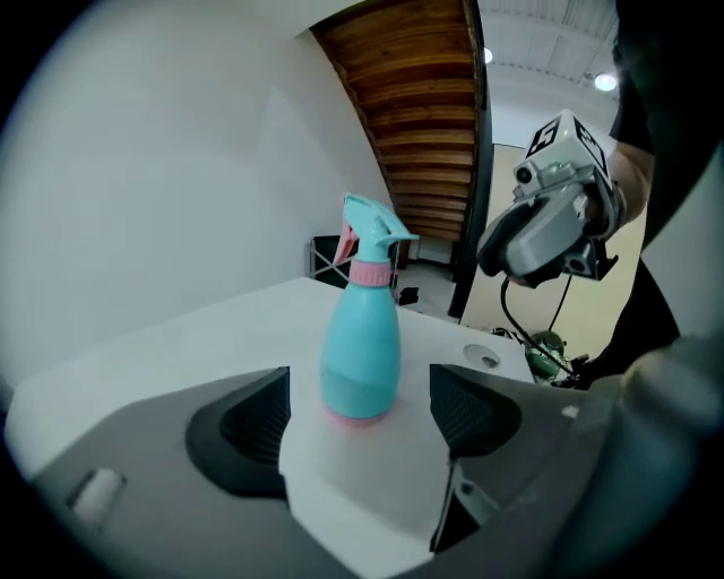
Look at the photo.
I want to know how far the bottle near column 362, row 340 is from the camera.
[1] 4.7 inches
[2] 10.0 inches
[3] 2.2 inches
[1] 4.7 inches

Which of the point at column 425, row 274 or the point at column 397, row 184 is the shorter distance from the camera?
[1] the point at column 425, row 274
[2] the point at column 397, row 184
[2] the point at column 397, row 184

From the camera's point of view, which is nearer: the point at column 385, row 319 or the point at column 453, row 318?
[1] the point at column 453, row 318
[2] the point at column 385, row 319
[2] the point at column 385, row 319

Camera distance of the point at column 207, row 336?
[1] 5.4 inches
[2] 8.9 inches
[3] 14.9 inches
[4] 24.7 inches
[2] 8.9 inches

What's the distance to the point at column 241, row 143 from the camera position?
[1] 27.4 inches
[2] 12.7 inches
[1] 27.4 inches

